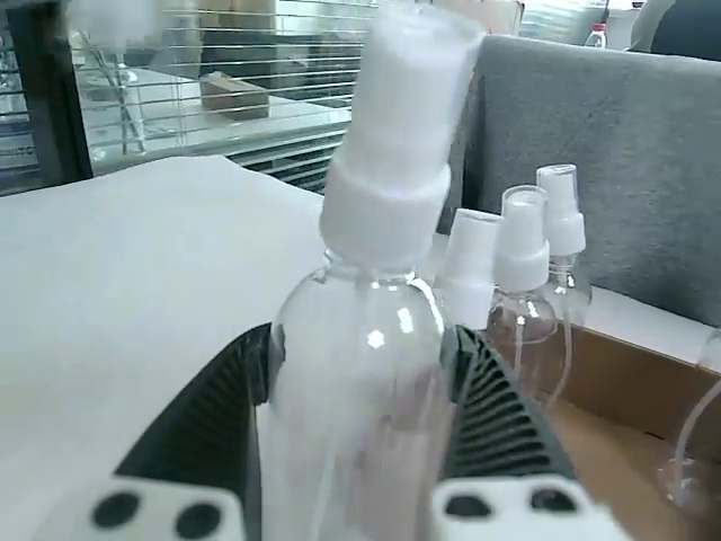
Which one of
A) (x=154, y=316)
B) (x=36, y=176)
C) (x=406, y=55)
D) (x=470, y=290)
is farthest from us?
(x=36, y=176)

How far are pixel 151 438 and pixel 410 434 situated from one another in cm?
6.0

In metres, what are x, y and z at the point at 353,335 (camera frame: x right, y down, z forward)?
(-0.003, 0.014, 0.113)

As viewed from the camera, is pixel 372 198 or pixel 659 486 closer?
pixel 372 198

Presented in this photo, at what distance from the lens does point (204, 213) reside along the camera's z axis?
0.549 m

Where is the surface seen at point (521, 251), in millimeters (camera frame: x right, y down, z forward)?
(65, -8, 216)

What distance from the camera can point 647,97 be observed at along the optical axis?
421mm

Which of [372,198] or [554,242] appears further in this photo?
[554,242]

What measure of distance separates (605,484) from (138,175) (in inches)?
23.81

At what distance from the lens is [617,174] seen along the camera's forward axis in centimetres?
45.6

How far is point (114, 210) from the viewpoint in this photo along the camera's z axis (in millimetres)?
538

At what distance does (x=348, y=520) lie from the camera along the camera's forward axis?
5.01 inches

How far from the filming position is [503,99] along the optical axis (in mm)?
510

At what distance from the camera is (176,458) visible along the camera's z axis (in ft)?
0.282

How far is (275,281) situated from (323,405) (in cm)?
31.7

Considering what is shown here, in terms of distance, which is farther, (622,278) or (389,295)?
(622,278)

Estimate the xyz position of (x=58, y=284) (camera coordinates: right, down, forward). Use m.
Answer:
(-0.242, 0.011, 0.398)

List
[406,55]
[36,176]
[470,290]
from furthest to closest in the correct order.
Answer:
1. [36,176]
2. [470,290]
3. [406,55]

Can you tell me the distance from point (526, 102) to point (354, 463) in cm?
45.5

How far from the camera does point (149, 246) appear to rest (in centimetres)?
46.9

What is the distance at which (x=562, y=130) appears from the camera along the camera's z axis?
47.8cm

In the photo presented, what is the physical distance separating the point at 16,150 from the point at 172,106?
0.265m

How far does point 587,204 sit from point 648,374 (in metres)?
0.236
